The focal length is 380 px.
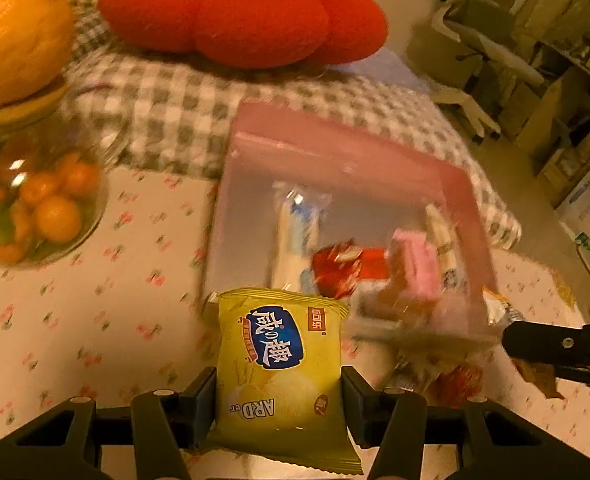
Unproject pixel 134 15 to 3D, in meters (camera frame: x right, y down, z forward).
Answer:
(-0.153, -0.229, 0.306)

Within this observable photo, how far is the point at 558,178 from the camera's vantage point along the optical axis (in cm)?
160.0

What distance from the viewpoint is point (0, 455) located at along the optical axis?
50 millimetres

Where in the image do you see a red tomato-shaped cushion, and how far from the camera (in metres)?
(241, 7), 0.308 metres

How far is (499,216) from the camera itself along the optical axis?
45.6cm

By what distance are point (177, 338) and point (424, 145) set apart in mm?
347

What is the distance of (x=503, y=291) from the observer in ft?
1.309

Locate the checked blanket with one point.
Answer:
(179, 104)

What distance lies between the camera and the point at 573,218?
1.414 m

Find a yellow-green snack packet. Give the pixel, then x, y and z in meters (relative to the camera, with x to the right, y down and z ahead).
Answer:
(281, 375), at (-0.004, 0.047, 0.128)

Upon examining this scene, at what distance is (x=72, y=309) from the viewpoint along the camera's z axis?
23.4cm

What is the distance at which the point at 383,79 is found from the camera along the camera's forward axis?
21.49 inches

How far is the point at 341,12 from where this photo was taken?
360 mm

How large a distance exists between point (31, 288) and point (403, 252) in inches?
11.88

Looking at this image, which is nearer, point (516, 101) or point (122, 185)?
point (122, 185)

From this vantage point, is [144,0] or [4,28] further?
[144,0]

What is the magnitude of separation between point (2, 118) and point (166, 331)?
0.184m

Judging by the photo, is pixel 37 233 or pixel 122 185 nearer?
pixel 37 233

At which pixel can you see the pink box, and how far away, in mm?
(348, 145), 371 mm

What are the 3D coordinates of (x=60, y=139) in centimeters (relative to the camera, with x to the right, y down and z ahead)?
(-17.4, -8.1, 24.1)

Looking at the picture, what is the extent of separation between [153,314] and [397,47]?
7.377 feet
